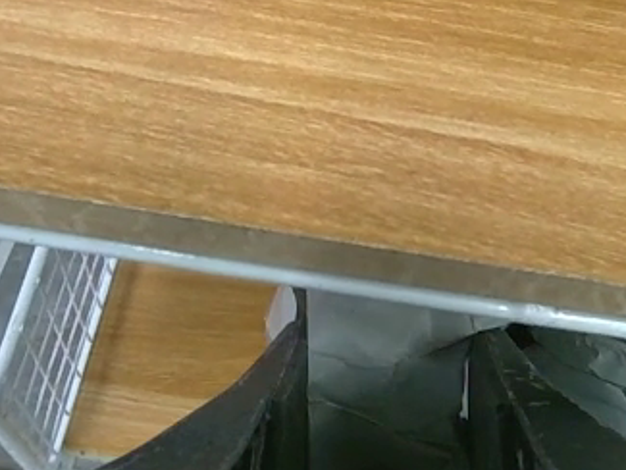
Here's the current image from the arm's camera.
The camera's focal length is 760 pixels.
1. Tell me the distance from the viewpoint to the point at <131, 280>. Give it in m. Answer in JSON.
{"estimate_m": 0.27}
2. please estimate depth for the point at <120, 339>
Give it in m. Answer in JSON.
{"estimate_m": 0.25}
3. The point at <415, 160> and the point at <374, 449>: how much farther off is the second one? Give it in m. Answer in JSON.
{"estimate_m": 0.03}
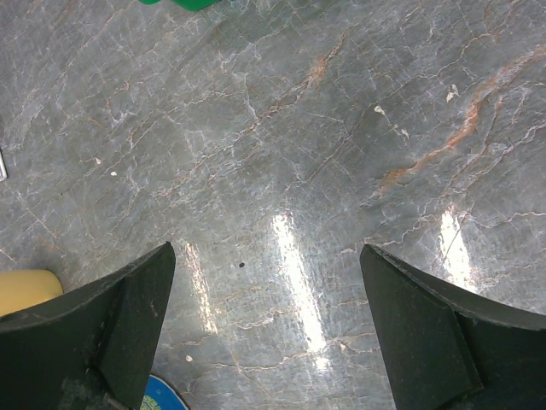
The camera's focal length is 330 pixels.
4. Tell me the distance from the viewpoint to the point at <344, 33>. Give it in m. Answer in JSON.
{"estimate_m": 0.25}
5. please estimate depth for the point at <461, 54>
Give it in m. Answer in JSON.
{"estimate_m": 0.22}
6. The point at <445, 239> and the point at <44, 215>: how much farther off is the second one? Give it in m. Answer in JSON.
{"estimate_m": 0.16}
